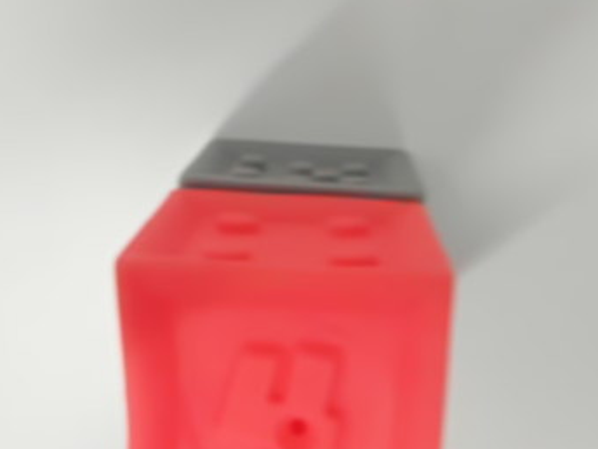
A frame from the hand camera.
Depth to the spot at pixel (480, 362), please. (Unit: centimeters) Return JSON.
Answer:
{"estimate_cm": 25}
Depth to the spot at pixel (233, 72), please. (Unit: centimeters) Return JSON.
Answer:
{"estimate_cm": 24}
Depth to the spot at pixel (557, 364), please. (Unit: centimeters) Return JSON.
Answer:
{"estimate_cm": 25}
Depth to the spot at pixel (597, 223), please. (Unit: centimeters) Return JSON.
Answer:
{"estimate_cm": 24}
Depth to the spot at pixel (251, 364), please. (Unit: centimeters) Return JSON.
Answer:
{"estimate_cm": 15}
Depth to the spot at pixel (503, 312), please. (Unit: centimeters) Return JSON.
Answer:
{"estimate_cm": 25}
